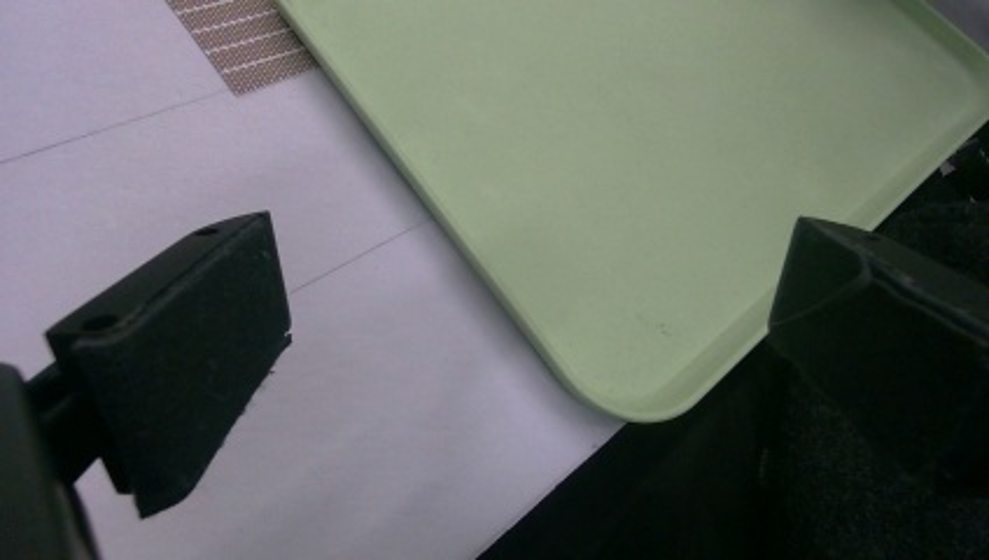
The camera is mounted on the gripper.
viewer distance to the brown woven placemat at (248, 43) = 0.218 meters
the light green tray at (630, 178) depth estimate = 0.230 meters
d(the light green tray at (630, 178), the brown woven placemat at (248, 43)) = 0.178 meters
